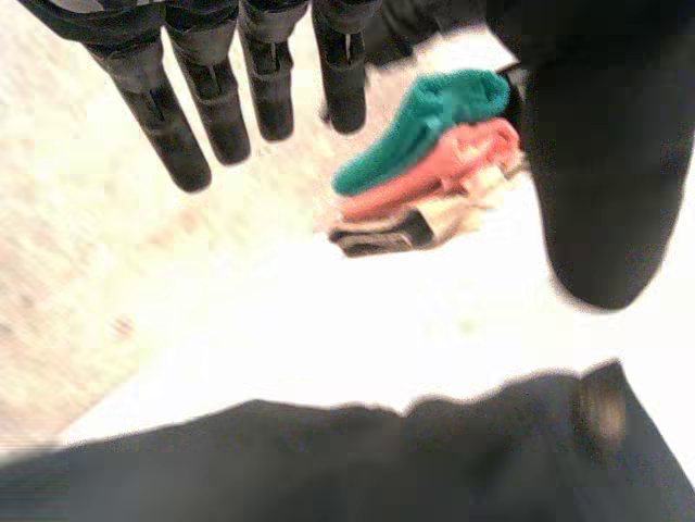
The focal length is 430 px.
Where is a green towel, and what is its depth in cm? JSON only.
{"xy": [440, 102], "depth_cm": 48.0}
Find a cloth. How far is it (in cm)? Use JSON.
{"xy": [469, 147], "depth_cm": 52.0}
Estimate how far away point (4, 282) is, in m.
0.522
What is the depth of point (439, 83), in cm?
49.1
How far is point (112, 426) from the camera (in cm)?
48.5
